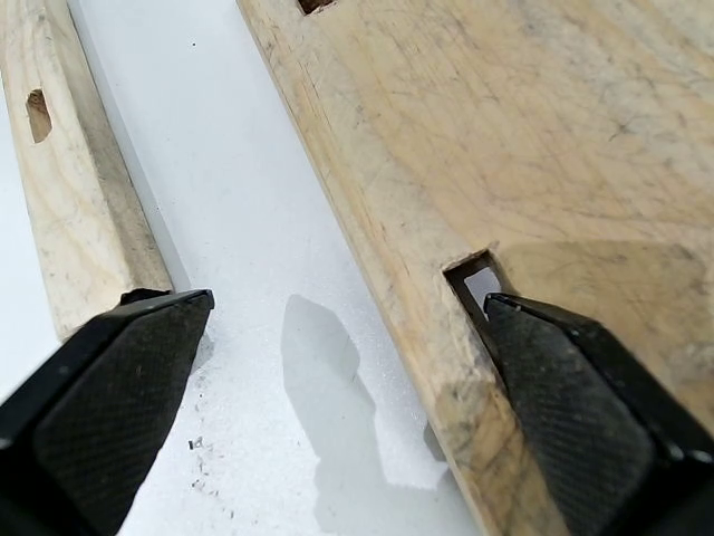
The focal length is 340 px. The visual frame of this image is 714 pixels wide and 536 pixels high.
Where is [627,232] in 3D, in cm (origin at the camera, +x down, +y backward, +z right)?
(-1.5, -9.7, 7.7)

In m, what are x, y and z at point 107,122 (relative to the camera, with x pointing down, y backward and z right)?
(-0.075, -0.155, -0.115)

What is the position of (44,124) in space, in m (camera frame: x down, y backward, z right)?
(-0.068, -0.140, -0.132)

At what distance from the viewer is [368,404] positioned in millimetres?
112

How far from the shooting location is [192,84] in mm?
157

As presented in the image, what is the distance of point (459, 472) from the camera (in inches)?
3.19

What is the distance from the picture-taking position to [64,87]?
138 millimetres

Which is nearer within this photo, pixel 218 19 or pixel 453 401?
pixel 453 401

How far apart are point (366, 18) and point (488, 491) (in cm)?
16.0

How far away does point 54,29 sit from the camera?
15.3cm

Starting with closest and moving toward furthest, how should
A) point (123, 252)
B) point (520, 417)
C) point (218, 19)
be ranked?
point (520, 417)
point (123, 252)
point (218, 19)

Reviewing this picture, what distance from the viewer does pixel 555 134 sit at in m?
0.108

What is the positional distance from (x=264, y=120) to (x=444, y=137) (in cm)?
8.1

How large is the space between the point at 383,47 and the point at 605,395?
128 mm

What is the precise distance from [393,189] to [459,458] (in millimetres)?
77

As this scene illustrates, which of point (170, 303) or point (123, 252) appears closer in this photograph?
point (170, 303)

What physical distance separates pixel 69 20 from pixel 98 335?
21.5 centimetres

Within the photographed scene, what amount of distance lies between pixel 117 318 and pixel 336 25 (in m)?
0.128

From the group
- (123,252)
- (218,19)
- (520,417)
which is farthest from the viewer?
(218,19)

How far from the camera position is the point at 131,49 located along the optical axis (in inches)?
6.65

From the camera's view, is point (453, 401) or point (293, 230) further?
point (293, 230)

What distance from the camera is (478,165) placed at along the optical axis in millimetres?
108

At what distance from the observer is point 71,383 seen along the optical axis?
0.055 meters
